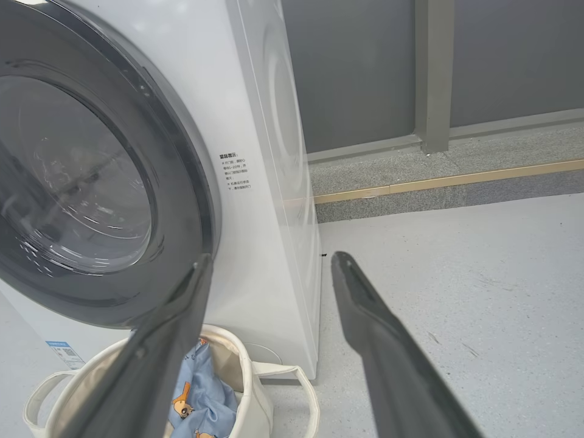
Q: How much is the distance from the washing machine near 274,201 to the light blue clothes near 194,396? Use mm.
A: approximately 321 mm
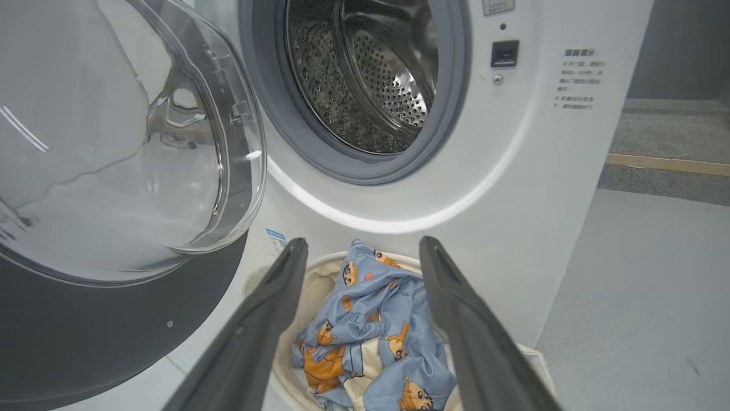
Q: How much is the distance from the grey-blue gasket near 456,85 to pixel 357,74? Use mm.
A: approximately 592 mm
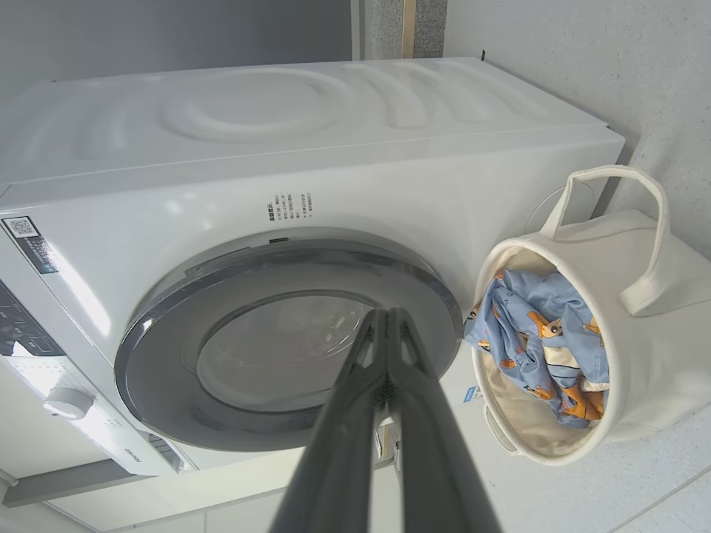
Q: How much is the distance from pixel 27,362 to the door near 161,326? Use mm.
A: approximately 254 mm
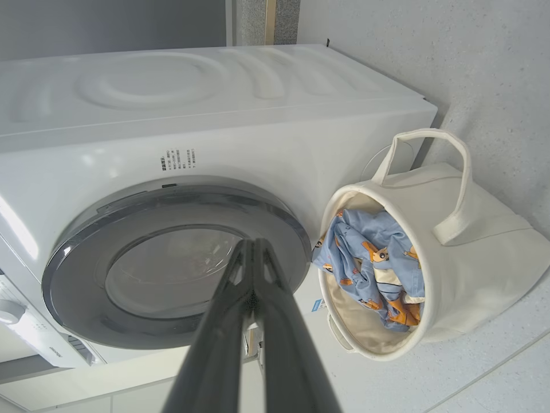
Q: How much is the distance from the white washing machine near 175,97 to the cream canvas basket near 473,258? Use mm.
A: approximately 493 mm
